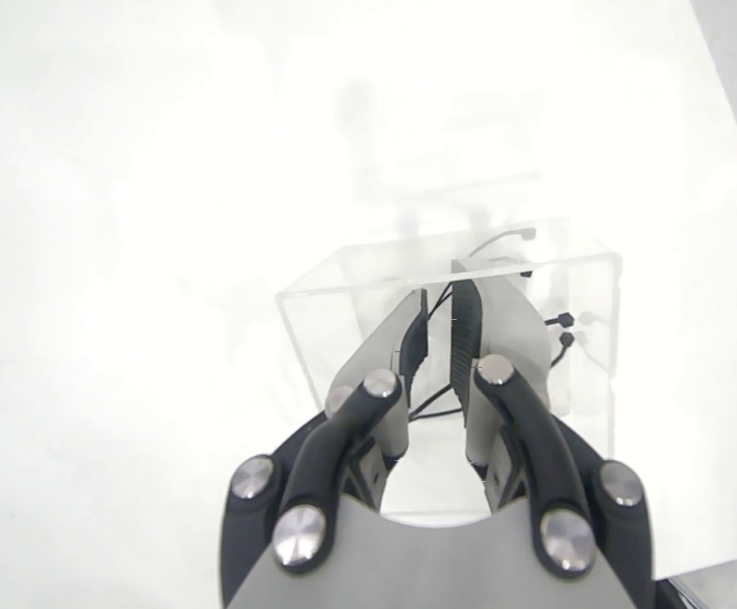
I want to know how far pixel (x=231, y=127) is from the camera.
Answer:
~136 mm
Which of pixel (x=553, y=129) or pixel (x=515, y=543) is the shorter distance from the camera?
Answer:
Pixel (x=515, y=543)
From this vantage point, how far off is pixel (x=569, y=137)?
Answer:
~104 mm
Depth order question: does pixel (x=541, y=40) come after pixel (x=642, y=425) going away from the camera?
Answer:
No
